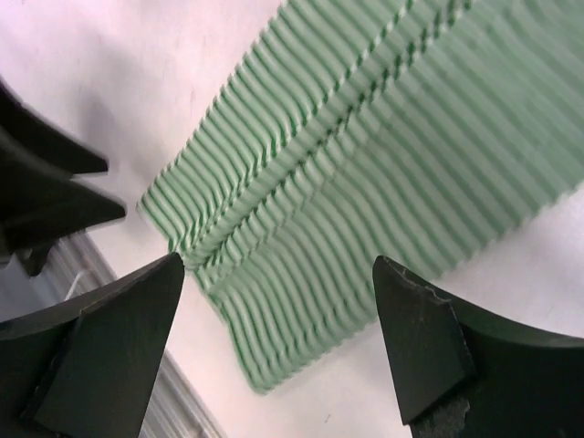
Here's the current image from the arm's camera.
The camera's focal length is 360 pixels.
In the photo, the striped cloth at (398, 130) is found to the right of the gripper.
Along the tool axis, the striped cloth sits beyond the tool tip by 10 centimeters.
